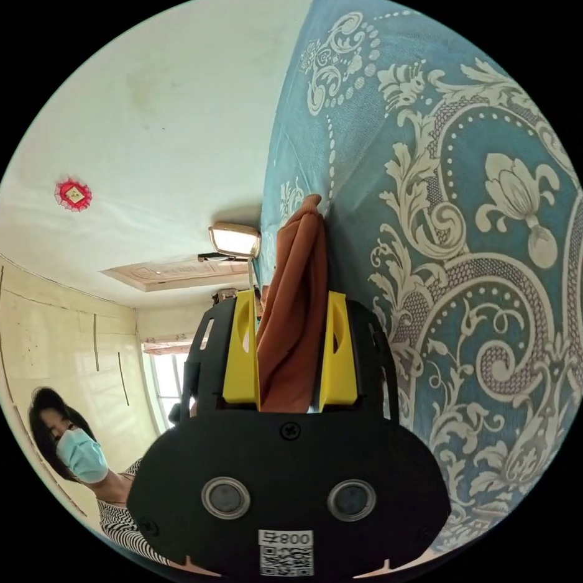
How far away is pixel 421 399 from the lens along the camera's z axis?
0.12 m

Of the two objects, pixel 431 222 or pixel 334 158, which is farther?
pixel 334 158

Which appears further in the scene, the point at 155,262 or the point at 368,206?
the point at 155,262

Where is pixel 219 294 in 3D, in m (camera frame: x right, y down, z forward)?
(-1.509, 0.063, 3.443)

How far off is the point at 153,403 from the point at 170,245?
479.4cm

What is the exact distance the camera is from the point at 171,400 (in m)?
3.64

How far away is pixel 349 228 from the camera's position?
0.24 metres

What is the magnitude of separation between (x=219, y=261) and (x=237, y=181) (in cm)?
165.2

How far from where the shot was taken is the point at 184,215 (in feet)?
3.73

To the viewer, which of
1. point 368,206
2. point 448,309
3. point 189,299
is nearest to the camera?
point 448,309

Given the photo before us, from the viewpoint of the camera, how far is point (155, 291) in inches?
110.27

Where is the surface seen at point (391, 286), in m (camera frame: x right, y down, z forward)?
(0.110, -0.007, 0.174)

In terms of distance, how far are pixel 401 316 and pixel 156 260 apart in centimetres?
242.2

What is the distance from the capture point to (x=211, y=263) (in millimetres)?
2399

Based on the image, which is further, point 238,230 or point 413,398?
point 238,230

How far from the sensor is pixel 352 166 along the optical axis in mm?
205

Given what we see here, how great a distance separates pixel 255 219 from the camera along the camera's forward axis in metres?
1.39

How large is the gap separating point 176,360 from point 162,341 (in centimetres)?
70.6

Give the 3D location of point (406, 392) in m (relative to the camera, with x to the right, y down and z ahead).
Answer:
(0.127, 0.110, 0.146)

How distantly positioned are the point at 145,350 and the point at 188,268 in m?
3.23

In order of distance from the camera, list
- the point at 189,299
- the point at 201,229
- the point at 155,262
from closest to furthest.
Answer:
the point at 201,229 < the point at 155,262 < the point at 189,299

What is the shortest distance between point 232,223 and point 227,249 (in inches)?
14.52

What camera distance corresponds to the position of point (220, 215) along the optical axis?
4.088 feet
